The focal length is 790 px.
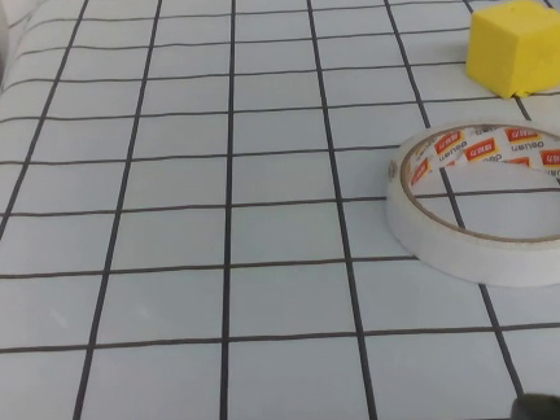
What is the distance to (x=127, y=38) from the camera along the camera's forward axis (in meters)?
0.51

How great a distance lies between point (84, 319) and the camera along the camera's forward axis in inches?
11.98

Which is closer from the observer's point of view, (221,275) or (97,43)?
(221,275)

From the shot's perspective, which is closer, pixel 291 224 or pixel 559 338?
pixel 559 338

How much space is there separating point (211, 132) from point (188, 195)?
2.24 inches

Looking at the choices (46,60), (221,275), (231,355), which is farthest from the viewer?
(46,60)

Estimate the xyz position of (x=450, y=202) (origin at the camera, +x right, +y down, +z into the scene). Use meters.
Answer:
(0.076, -0.003, 0.355)

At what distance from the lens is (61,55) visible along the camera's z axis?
0.49m

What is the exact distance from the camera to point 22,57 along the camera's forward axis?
1.619 feet

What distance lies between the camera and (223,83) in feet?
1.50

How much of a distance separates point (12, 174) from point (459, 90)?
0.788ft

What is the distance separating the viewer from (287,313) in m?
0.30

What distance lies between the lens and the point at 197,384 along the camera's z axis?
27.6cm

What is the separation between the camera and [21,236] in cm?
34.8

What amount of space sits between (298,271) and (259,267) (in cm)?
1.6

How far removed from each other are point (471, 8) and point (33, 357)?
371mm

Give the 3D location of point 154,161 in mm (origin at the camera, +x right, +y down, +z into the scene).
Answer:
(-62, -24, 393)

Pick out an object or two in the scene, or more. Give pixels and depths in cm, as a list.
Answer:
- tape roll [504,201]: 35.5 cm
